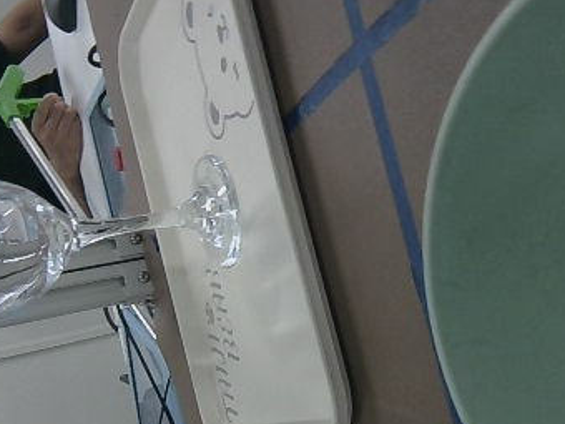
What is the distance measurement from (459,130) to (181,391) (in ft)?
1.627

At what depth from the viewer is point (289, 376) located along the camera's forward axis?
42.3 cm

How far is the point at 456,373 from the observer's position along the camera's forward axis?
0.623 feet

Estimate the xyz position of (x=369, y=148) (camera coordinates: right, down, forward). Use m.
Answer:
(0.036, -0.026, 0.317)

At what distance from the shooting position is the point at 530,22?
6.13 inches

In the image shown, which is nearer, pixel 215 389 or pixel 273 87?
pixel 273 87

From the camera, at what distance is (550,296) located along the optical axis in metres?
0.193

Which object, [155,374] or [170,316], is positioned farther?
[155,374]

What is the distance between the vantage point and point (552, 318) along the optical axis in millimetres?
193

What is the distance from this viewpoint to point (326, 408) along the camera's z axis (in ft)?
1.266

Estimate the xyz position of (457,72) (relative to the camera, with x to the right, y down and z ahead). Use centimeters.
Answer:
(5.8, -4.6, 26.0)

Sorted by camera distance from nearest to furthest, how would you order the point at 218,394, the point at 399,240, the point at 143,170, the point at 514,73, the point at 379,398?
1. the point at 514,73
2. the point at 399,240
3. the point at 379,398
4. the point at 218,394
5. the point at 143,170

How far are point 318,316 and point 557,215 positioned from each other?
7.18 inches

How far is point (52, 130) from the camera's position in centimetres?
128.2

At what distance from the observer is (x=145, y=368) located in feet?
3.360

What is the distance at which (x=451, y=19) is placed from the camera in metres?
0.261

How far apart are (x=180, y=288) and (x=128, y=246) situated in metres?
0.096

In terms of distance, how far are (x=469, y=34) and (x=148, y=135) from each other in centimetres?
36.4

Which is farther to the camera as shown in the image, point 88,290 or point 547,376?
point 88,290

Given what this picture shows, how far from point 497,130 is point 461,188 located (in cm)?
1.6

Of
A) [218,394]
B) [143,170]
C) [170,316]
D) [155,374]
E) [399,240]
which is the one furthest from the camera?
[155,374]

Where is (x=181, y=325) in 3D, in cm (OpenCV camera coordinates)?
(-7.2, 8.2, 55.7)

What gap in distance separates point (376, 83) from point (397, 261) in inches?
2.78
